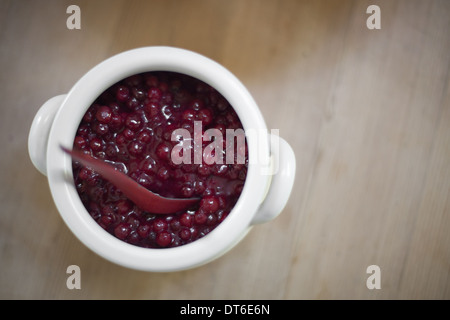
> dist the bowl handle at pixel (277, 180) to the white ceramic bowl at pixel (252, 195)?
Around 3.6 cm
> Please verify whether the lens is less than 80 cm from the bowl handle at pixel (277, 180). (yes/no)
Yes
> How far away from the viewer does the point at (364, 29) sit?
Around 48.1 cm
